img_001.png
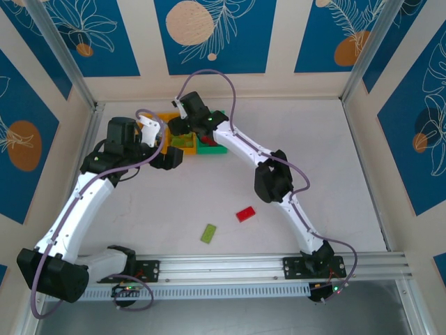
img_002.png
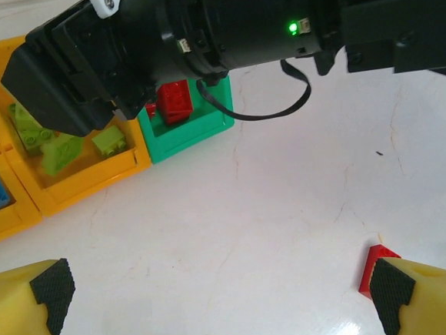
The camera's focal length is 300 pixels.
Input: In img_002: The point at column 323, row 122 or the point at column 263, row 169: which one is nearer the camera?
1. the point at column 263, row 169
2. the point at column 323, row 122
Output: 1
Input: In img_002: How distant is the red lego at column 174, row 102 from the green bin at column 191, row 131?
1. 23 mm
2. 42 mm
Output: 2
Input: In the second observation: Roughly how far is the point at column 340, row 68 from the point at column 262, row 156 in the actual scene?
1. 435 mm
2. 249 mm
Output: 2
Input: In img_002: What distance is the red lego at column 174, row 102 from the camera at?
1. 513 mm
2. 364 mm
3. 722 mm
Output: 2
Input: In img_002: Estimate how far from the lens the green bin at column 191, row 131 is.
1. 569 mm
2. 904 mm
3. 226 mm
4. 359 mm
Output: 4
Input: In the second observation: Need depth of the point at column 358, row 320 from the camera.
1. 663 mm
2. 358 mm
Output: 2
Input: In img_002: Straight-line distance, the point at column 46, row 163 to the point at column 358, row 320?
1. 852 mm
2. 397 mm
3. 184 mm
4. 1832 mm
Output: 2
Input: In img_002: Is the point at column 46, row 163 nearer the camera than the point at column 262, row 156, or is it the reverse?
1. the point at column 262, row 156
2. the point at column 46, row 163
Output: 2
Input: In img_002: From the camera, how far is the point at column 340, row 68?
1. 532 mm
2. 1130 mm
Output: 1
